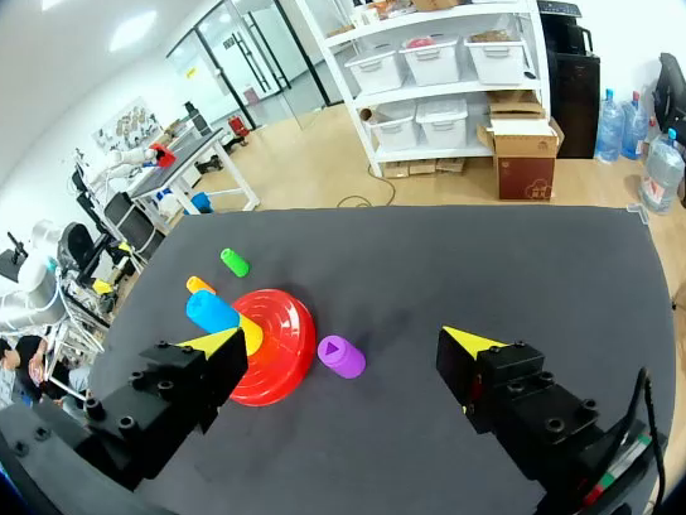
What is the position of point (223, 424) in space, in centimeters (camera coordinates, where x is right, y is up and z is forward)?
(-16.3, -23.2, 28.7)

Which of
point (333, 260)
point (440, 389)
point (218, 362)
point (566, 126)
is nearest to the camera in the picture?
point (218, 362)

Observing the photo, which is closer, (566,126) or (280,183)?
(566,126)

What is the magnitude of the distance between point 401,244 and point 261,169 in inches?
109.82

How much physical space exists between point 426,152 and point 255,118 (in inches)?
156.84

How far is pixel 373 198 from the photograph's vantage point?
169.1 centimetres

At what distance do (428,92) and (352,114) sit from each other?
0.498 m

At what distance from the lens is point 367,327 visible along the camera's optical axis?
12.27 inches

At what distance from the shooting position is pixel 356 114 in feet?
4.792

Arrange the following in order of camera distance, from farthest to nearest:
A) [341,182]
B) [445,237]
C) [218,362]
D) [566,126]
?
[341,182] > [566,126] > [445,237] > [218,362]

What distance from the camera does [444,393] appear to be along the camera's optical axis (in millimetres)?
228

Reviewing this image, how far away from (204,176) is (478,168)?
3828mm

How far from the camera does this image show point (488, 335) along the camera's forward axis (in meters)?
0.245

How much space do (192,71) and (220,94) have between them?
854 mm

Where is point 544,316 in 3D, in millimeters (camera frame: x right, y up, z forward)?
(218, -69, 225)

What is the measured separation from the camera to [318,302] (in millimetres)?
365

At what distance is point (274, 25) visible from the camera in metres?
2.904

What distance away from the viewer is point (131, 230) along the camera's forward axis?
185.1cm

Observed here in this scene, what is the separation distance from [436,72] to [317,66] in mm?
3118

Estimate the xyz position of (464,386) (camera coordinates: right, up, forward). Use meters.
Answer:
(0.043, -0.048, 0.081)

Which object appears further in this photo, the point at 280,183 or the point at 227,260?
the point at 280,183

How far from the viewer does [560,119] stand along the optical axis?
1009 mm
